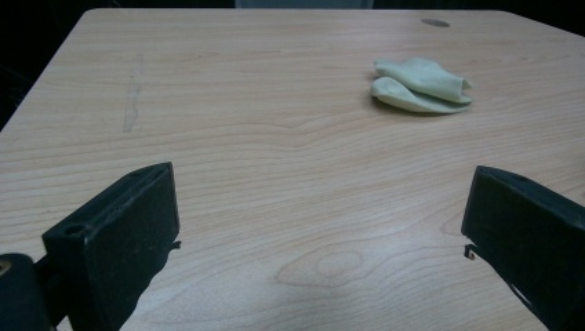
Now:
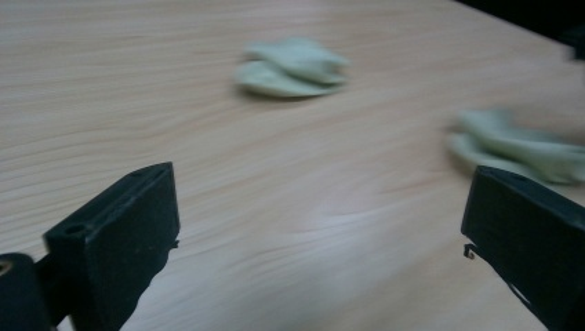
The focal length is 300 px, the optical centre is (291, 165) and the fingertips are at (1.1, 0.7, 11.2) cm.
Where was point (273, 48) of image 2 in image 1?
[397, 67]
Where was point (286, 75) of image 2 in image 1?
[414, 91]
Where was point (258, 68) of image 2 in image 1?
[389, 83]
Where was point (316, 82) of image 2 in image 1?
[447, 100]
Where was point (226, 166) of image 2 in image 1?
[371, 167]
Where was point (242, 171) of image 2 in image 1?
[387, 174]
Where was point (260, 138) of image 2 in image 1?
[398, 146]
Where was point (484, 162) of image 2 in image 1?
out of view
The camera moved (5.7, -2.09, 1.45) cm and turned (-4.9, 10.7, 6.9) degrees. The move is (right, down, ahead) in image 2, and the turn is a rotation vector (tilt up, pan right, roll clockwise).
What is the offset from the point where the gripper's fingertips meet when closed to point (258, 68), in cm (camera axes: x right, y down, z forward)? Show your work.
In image 1: (389, 83)
Lens distortion: small
Corrected for the turn = (389, 83) rotated by (4.9, -10.7, -6.9) degrees = (320, 51)
Disparity in x = 320 − 258 = 62 px
Pixels from centre = 320 − 291 = 29 px
Depth = (focal length × move right − pixels from centre × move ahead) ÷ disparity = (300 × 5.7 − 29 × 1.45) ÷ 62 = (1710 − 42.05) ÷ 62 = 1667.95 ÷ 62 = 26.9 cm
Right of the camera = (x − centre x) × depth ÷ focal length = (258 − 291) × 26.9 ÷ 300 = -3.0 cm
Down from the camera = (y − centre y) × depth ÷ focal length = (68 − 165) × 26.9 ÷ 300 = -8.7 cm
From the fingertips = (right, down, depth) − fingertips = (-3.0, -8.7, 26.9) − (1.1, 0.7, 11.2) = (-4.1, -9.4, 15.7) cm
Between the fingers? no
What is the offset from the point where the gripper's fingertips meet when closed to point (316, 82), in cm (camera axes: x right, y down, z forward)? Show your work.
In image 1: (447, 100)
Lens distortion: small
Corrected for the turn = (447, 100) rotated by (4.9, -10.7, -6.9) degrees = (375, 64)
Disparity in x = 375 − 316 = 59 px
Pixels from centre = 375 − 291 = 84 px
Depth = (focal length × move right − pixels from centre × move ahead) ÷ disparity = (300 × 5.7 − 84 × 1.45) ÷ 59 = (1710 − 121.8) ÷ 59 = 1588.2 ÷ 59 = 26.9 cm
Right of the camera = (x − centre x) × depth ÷ focal length = (316 − 291) × 26.9 ÷ 300 = 2.2 cm
Down from the camera = (y − centre y) × depth ÷ focal length = (82 − 165) × 26.9 ÷ 300 = -7.4 cm
From the fingertips = (right, down, depth) − fingertips = (2.2, -7.4, 26.9) − (1.1, 0.7, 11.2) = (1.1, -8.1, 15.7) cm
Between the fingers? no
